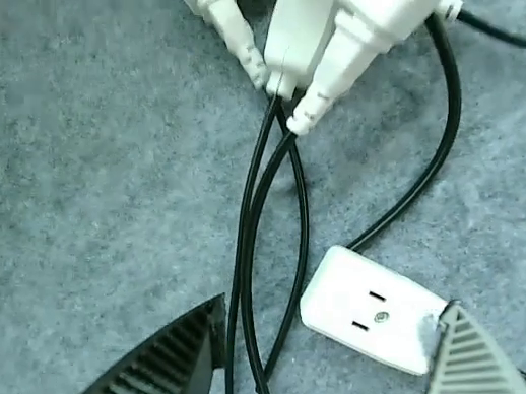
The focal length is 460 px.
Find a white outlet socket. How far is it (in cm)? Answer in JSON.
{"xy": [366, 309], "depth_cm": 15.4}
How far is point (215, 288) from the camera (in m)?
0.187
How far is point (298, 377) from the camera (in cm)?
18.2
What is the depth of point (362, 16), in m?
0.123
